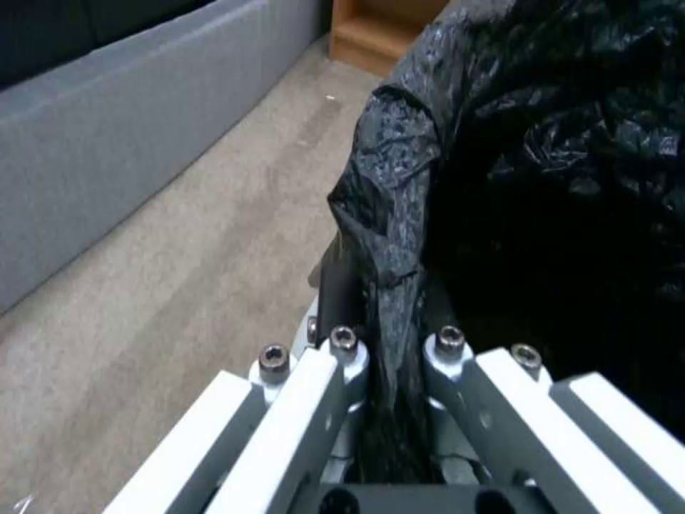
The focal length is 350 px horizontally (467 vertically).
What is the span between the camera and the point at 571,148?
0.588 feet

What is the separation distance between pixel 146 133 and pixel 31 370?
28.7cm

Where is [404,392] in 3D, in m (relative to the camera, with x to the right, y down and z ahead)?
(0.017, 0.027, 0.092)

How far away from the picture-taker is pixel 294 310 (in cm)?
51.4

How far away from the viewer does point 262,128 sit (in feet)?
2.544

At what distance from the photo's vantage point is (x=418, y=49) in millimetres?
134

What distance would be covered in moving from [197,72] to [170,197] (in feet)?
0.563

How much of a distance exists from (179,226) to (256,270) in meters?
0.145

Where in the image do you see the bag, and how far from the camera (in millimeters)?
(389, 213), 107 millimeters

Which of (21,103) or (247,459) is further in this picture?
(21,103)

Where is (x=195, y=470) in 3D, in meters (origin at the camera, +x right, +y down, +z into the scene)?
(-0.026, 0.029, 0.063)

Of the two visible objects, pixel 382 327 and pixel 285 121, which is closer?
pixel 382 327

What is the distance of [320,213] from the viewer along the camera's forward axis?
0.647 metres

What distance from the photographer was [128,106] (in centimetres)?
49.9

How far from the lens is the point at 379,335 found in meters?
0.095

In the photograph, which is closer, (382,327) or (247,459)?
(247,459)

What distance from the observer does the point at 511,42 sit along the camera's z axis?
0.501ft

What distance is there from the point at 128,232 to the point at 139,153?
94 millimetres
